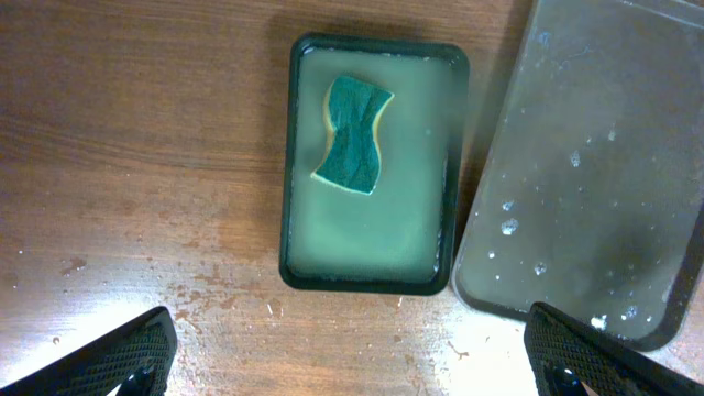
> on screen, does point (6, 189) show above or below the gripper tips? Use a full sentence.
Point (6, 189) appears above the gripper tips in the photo.
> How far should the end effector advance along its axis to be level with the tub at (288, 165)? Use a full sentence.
Along the tool axis, the tub at (288, 165) sits beyond the tool tip by 309 mm.
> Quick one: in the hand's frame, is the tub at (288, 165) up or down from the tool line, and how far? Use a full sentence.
The up/down offset of the tub at (288, 165) from the tool axis, in the gripper's frame, is 72 mm down.
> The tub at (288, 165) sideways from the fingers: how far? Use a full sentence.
The left-right offset of the tub at (288, 165) with respect to the end effector is 75 mm to the left.
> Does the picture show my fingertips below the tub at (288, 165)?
Yes.
